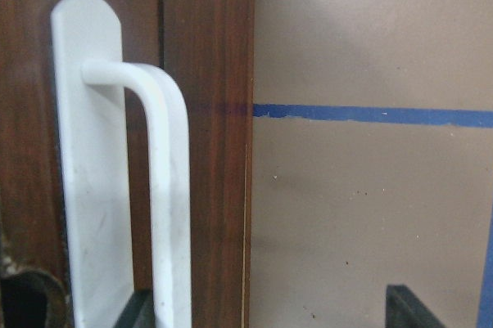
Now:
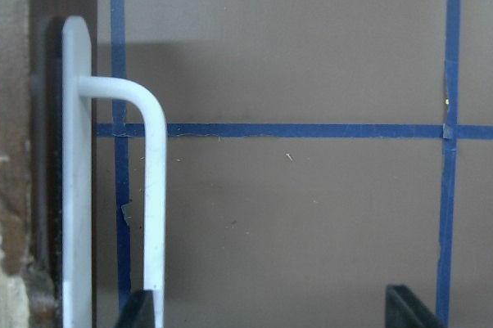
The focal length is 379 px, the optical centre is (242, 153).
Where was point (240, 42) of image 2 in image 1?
out of view
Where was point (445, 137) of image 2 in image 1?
out of view
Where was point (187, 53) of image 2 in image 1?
out of view
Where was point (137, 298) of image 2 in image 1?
on the gripper
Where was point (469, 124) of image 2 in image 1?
out of view
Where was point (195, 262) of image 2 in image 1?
out of view
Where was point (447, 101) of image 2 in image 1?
out of view
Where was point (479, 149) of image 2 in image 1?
out of view
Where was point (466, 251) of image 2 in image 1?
out of view
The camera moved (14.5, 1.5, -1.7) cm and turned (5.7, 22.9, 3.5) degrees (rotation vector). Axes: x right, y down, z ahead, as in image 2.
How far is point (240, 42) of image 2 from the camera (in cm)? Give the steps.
Match in image 1: out of view, so can't triangulate
Depth by eye ≈ 26.9 cm
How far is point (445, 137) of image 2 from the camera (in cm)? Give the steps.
Match in image 1: out of view, so can't triangulate
Depth by eye ≈ 27.4 cm
